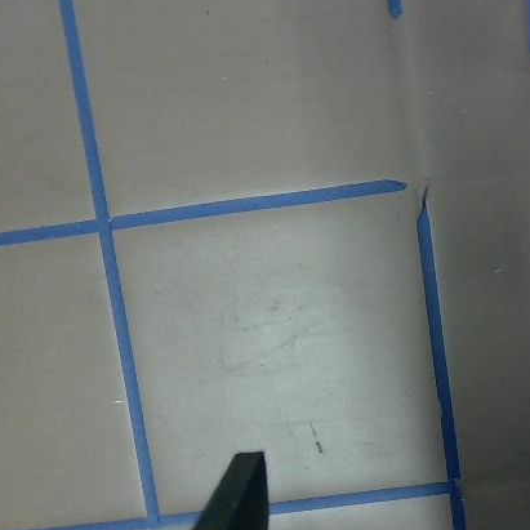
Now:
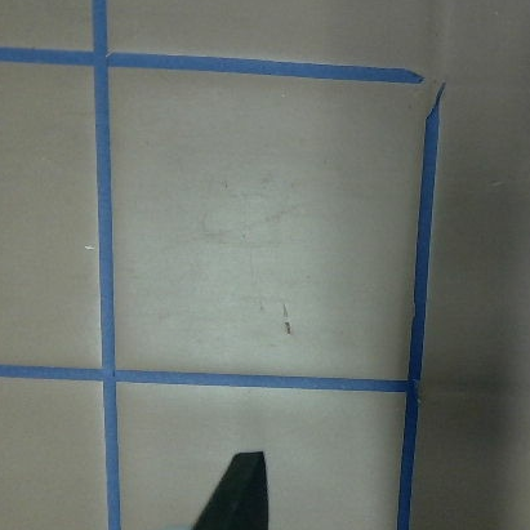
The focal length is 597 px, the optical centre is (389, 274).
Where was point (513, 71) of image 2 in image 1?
[492, 161]
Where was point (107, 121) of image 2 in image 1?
[118, 281]
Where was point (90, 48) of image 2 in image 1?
[93, 216]
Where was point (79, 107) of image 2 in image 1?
[91, 272]
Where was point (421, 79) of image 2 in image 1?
[403, 186]
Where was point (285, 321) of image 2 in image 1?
[315, 441]
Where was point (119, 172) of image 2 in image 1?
[135, 325]
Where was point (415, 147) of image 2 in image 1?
[411, 250]
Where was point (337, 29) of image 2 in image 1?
[316, 155]
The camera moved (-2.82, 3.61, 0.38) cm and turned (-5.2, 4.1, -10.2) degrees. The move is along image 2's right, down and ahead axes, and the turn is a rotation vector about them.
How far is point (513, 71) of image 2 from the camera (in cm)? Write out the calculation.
Match in image 1: (492, 161)
Lens distortion: small
Corrected for the turn = (492, 161) rotated by (5.2, -4.1, 10.2) degrees = (474, 122)
Disparity in y = 122 - 71 = 51 px
Pixels from centre = 122 - 274 = -152 px
Depth = (focal length * move down - pixels from centre * move ahead) / disparity = (597 * 3.61 - (-152) * 0.38) / 51 = (2155.17 - (-57.76)) / 51 = 2212.93 / 51 = 43.4 cm
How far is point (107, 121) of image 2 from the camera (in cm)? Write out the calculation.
Match in image 1: (118, 281)
Lens distortion: small
Corrected for the turn = (118, 281) rotated by (5.2, -4.1, 10.2) degrees = (71, 172)
Disparity in y = 172 - 121 = 51 px
Pixels from centre = 172 - 274 = -102 px
Depth = (focal length * move down - pixels from centre * move ahead) / disparity = (597 * 3.61 - (-102) * 0.38) / 51 = (2155.17 - (-38.76)) / 51 = 2193.93 / 51 = 43.0 cm
